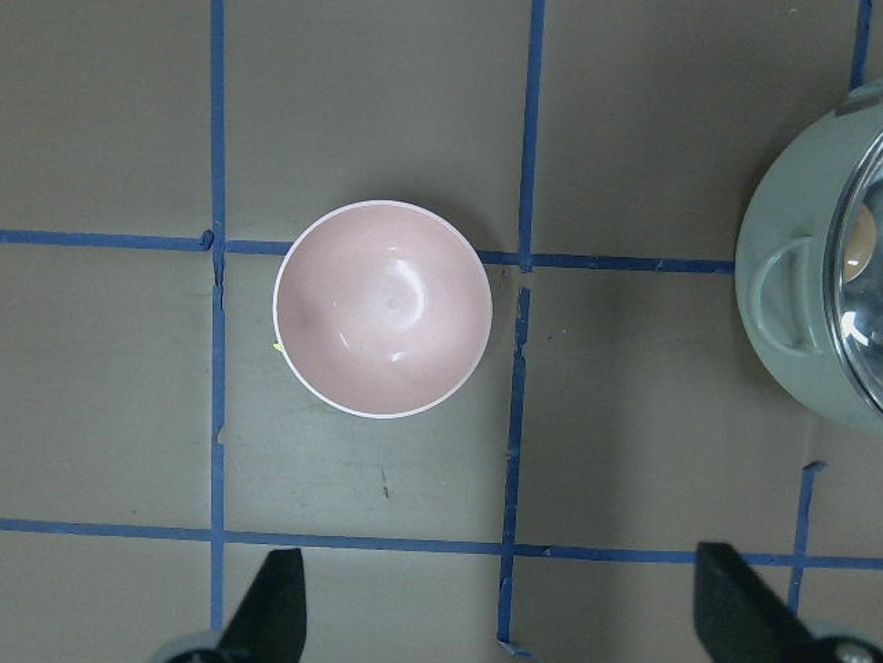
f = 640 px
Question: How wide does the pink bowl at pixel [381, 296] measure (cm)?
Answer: Approximately 15.0cm.

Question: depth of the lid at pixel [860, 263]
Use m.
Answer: It's about 0.437m away.

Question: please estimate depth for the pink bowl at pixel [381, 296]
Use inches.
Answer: About 19.5in.

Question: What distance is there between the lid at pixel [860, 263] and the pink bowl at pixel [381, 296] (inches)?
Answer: Somewhere around 13.4in.

